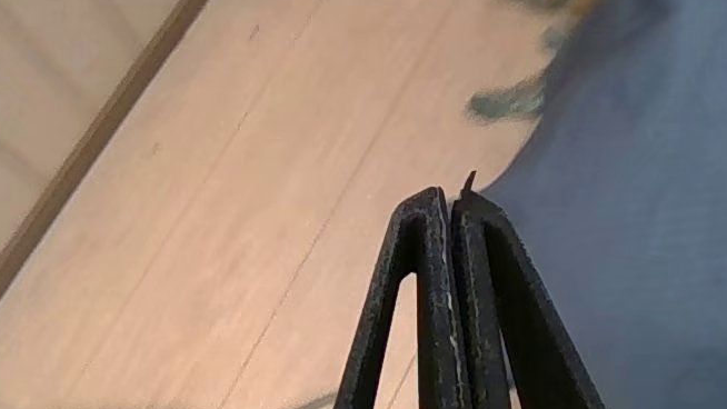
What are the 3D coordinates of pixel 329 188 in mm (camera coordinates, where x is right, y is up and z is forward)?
(-50, 23, 1055)

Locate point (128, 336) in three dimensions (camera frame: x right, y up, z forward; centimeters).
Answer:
(-31.8, -17.8, 97.5)

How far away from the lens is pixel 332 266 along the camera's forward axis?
1.009 m

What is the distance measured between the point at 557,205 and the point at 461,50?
2.444 feet

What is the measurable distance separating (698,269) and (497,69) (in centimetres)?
76.4

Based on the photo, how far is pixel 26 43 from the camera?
2.903ft

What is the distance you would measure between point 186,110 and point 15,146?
26.6 cm

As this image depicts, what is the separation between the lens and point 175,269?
1.010m

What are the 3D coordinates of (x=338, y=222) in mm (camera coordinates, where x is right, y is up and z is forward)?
(-37, -27, 1035)

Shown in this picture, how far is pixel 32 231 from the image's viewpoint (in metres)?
1.004

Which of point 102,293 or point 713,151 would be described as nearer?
point 713,151

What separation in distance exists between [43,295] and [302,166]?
0.400m

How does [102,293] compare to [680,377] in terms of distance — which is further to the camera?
[102,293]

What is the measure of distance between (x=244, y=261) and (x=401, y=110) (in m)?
0.325

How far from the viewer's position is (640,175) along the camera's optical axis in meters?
0.405

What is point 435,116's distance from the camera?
1.086 meters

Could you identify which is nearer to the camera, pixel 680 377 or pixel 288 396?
pixel 680 377

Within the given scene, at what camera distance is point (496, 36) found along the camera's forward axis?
3.705 ft

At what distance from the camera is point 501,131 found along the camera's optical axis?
106.4cm

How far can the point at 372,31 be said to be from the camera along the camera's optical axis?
1.148 meters

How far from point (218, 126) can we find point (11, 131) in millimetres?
286
